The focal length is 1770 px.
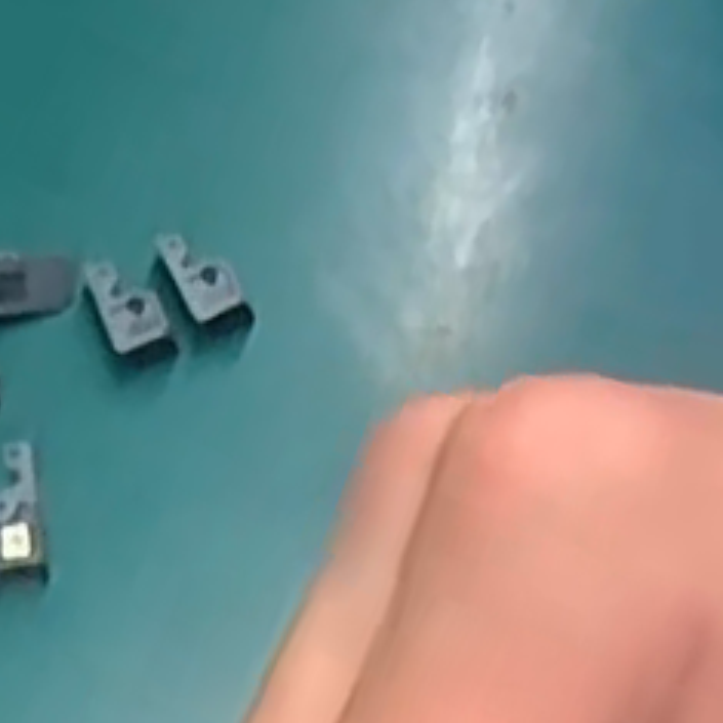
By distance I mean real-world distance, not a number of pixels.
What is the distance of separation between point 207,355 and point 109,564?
0.136 feet

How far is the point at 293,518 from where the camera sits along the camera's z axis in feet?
0.982

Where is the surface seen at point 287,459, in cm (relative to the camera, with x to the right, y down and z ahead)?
(-1.3, 1.7, 30.4)

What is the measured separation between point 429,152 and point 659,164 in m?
0.044

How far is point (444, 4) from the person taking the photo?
35.7 cm

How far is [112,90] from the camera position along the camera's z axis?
342 mm

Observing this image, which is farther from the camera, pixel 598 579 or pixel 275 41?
pixel 275 41

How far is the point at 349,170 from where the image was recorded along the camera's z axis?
1.106 feet

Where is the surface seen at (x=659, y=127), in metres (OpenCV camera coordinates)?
(0.058, -0.045, 0.342)

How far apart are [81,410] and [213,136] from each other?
6.6 cm

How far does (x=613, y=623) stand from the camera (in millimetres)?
158

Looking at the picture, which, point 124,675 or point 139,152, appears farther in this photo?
point 139,152

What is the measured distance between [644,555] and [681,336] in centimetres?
17.1

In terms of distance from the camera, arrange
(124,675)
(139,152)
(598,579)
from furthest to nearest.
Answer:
(139,152)
(124,675)
(598,579)

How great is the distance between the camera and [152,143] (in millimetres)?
336

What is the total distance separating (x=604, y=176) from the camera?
0.335 m

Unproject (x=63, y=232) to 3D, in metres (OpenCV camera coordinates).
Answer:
(-0.055, -0.024, 0.322)

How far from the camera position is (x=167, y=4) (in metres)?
0.354

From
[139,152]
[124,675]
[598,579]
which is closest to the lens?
[598,579]

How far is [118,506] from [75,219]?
59 millimetres

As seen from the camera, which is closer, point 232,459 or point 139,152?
point 232,459

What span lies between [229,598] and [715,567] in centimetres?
14.1

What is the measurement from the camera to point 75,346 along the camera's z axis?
306 mm
